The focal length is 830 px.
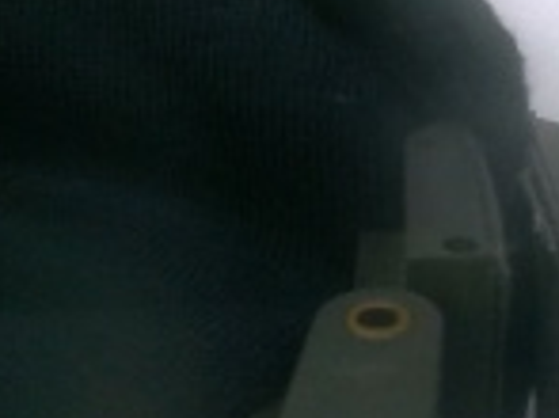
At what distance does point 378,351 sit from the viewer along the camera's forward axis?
0.067 meters

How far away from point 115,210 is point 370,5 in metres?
0.050

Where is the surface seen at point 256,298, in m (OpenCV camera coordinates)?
(-0.003, 0.013, 0.122)

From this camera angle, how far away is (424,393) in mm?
61

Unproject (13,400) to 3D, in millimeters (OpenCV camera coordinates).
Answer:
(-31, 23, 109)

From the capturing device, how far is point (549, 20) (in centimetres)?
15.3

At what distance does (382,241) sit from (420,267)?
0.014 meters

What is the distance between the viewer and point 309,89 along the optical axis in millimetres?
119

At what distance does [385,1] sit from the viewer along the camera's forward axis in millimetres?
121

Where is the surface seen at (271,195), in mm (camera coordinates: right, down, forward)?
(-1, -2, 126)

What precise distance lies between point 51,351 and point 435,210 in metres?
0.058

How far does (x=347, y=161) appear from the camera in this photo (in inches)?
4.67

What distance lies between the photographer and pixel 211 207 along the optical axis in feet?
0.432

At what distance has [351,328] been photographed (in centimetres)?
6.9

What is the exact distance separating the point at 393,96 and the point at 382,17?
12 millimetres

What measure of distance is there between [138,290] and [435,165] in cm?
5.0

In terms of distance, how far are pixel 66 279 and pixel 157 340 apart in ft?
0.065

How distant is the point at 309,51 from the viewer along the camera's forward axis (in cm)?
12.2
